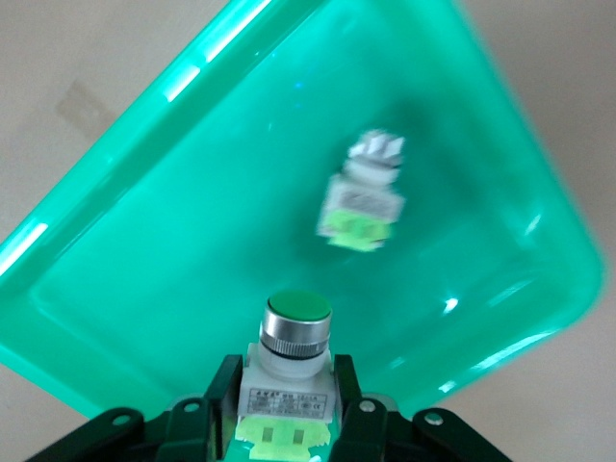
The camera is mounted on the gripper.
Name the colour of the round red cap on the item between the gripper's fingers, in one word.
Green

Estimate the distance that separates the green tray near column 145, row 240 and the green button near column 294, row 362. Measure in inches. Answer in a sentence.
The vector from the green tray near column 145, row 240 to the green button near column 294, row 362 has a length of 5.7 inches.

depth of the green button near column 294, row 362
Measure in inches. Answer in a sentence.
The depth of the green button near column 294, row 362 is 5.7 inches.

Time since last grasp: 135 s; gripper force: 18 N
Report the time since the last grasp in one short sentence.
The time since the last grasp is 135 s.

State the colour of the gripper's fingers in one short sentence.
The gripper's fingers are black.

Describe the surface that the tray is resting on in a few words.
A plain beige surface

